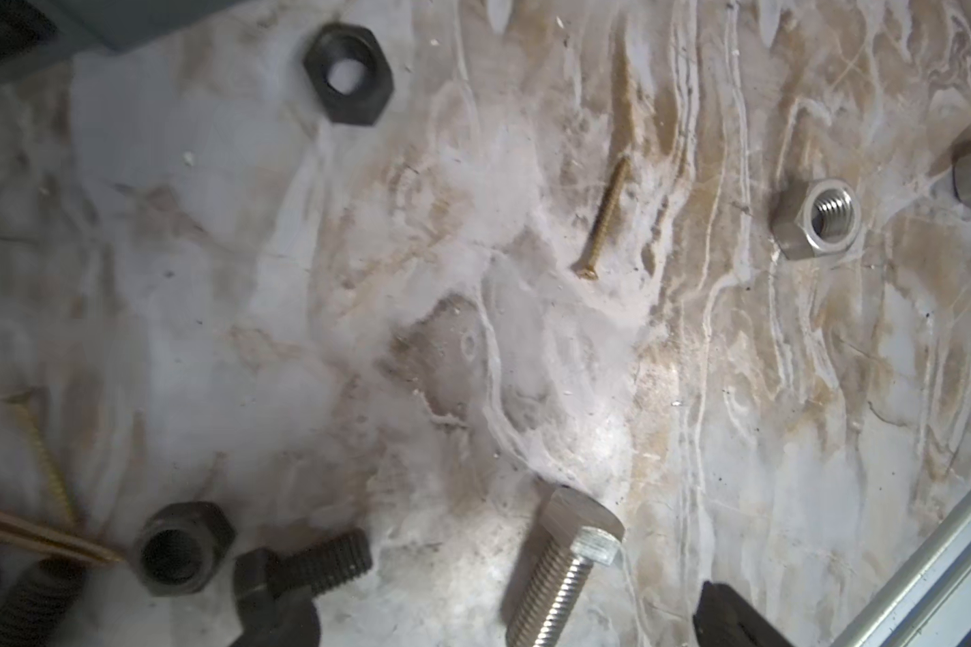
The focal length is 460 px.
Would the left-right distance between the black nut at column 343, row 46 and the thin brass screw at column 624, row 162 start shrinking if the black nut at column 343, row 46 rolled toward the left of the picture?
No
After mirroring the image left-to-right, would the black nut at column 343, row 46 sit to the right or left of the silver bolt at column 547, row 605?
Right
